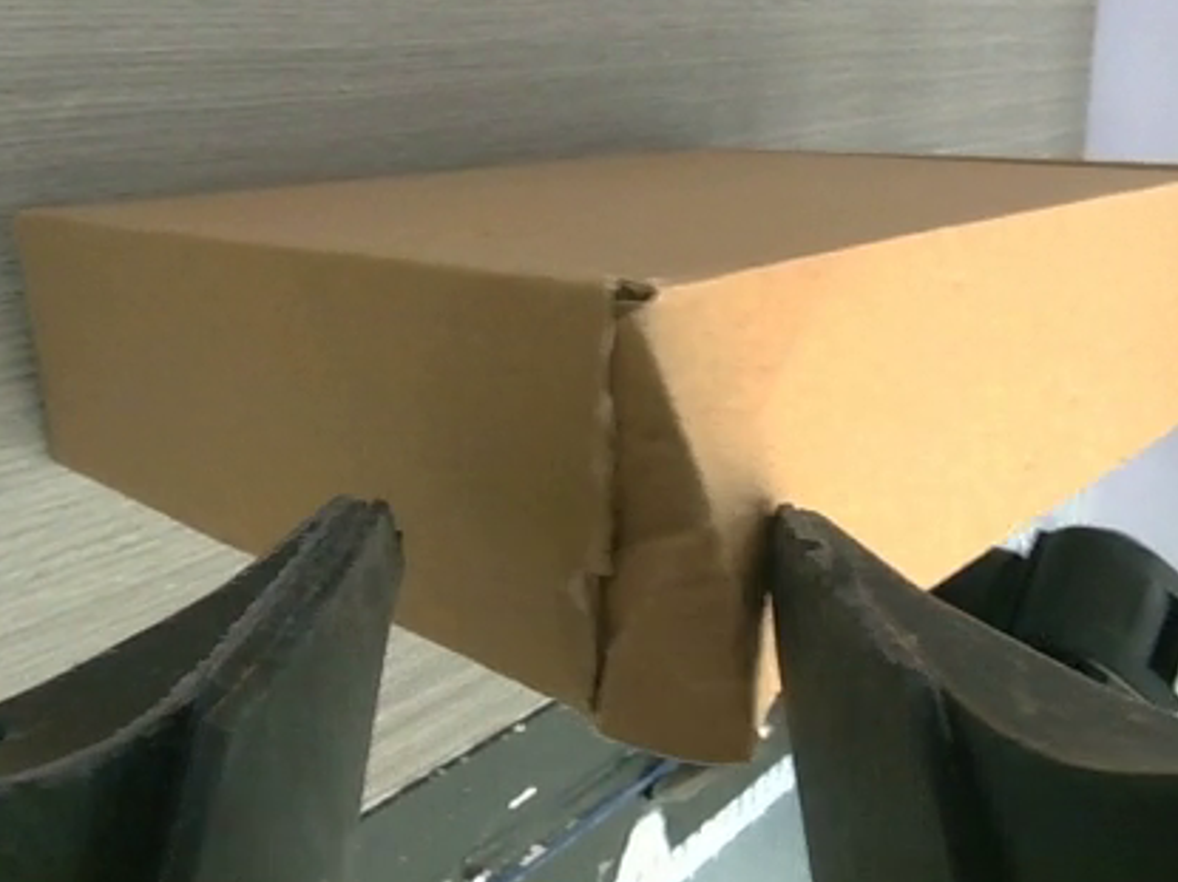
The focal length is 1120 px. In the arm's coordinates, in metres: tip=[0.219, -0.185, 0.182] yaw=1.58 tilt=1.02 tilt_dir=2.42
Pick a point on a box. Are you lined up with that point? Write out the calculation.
Box: at (583, 364)
Going straight down, the gripper lands at: (576, 522)
Offset right in the image ≈ -0.007 m
Offset up in the image ≈ 0.024 m
Image right, in the arm's axes = (cos(yaw), sin(yaw)) = (cos(1.58), sin(1.58)) = (-0.009, 1.000)
Image up, in the arm's axes = (-sin(yaw), cos(yaw)) = (-1.000, -0.009)
Move = offset right × image right + offset up × image up = -0.007 × (-0.009, 1.000) + 0.024 × (-1.000, -0.009) = (-0.024, -0.007) m
Goal = tip + move = (0.219, -0.185) + (-0.024, -0.007) = (0.195, -0.192) m
Distance to move = √((-0.024)² + (-0.007)²) = 0.025 m
Lined up (within 0.02 m)? 0.025 ≥ 0.02, so no
